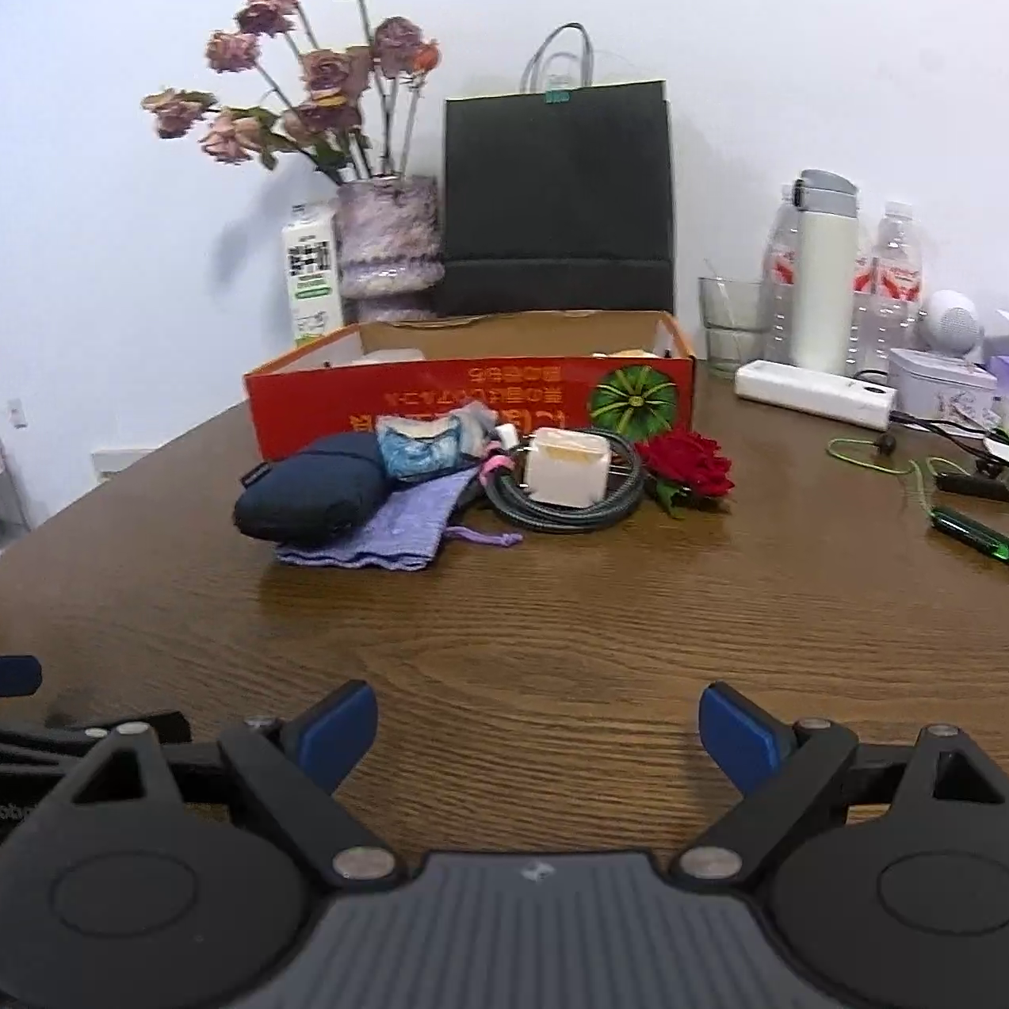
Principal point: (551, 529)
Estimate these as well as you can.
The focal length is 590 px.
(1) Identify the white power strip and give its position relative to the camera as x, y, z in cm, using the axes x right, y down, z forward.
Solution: (23.6, -13.9, 46.9)
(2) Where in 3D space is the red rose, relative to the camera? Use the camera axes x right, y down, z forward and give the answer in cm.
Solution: (7.8, -4.8, 31.1)
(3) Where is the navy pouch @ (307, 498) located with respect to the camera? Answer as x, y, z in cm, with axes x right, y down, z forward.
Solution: (-11.8, -2.5, 28.0)
